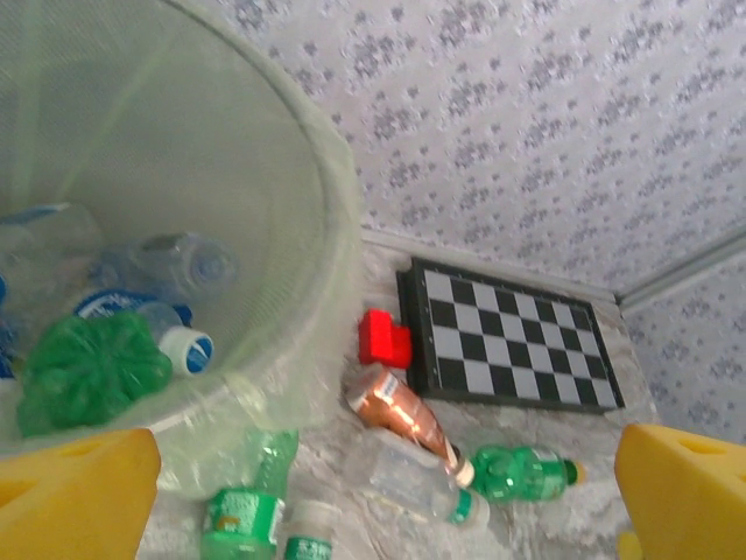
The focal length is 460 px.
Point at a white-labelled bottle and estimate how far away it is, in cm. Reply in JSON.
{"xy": [387, 467], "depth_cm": 42.1}
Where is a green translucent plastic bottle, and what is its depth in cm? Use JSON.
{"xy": [245, 516], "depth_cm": 34.8}
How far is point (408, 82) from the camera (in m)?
0.472
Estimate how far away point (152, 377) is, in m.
0.218
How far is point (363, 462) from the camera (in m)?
0.431
